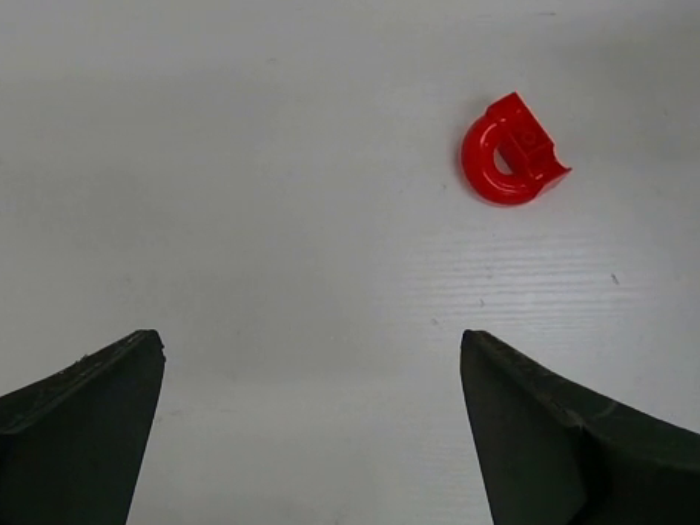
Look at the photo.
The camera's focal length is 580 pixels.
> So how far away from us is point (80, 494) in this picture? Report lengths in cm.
About 10.0 centimetres
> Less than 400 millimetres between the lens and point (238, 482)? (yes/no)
Yes
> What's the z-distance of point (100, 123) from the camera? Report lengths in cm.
About 30.7 centimetres
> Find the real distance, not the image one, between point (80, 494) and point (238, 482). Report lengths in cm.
About 17.2 centimetres
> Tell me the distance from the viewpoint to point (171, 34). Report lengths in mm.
About 320 millimetres
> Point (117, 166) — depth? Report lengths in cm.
About 30.1 centimetres
